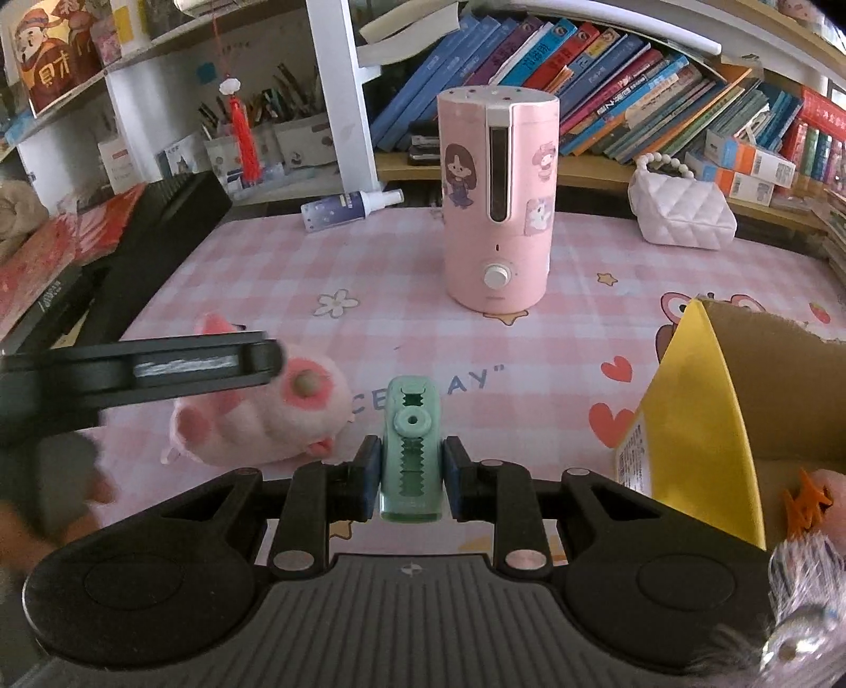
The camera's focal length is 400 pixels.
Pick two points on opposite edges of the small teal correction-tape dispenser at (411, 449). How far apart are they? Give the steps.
Real span ≈ 1.9 cm
Opposite edges: (382, 449), (440, 449)
Span in pixels = 440 − 382 = 58 px
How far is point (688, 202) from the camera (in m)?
0.331
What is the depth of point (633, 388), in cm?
24.5
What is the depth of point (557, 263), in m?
0.353
